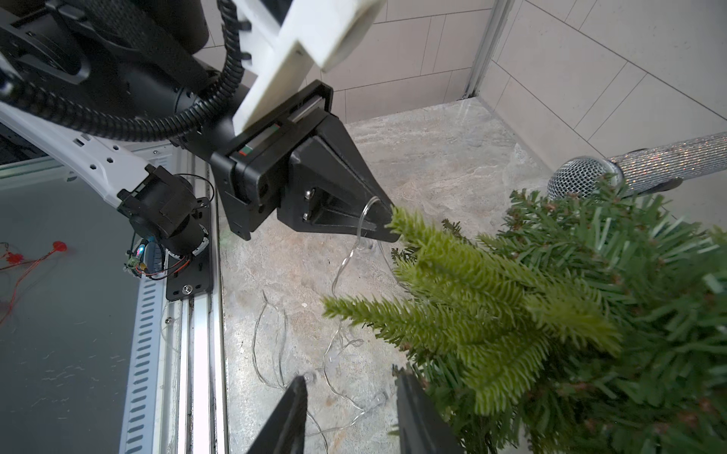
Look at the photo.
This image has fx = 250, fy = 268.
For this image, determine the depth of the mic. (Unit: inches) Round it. Close to 9 in.
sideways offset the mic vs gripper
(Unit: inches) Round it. 11 in to the right or so.
